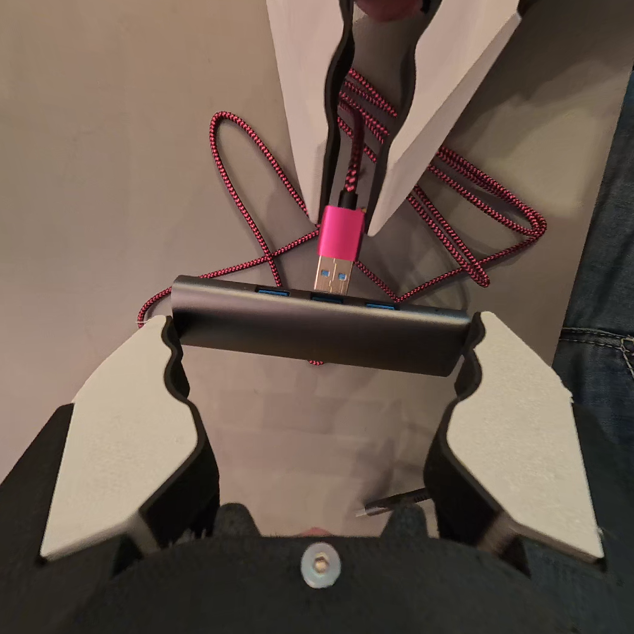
**Question:** What depth would a depth sensor at the camera report for pixel (195, 367) in m? No need to be exact. Leave out the unit.
**Answer:** 0.23

**Question:** What depth would a depth sensor at the camera report for pixel (404, 247) in m? No need to be exact. Leave out the unit.
**Answer:** 0.21

**Question:** What depth would a depth sensor at the camera report for pixel (464, 317) in m? No need to be exact. Leave out the unit.
**Answer:** 0.12

**Question:** What depth would a depth sensor at the camera report for pixel (139, 349) in m? No need to be exact. Leave out the unit.
**Answer:** 0.10

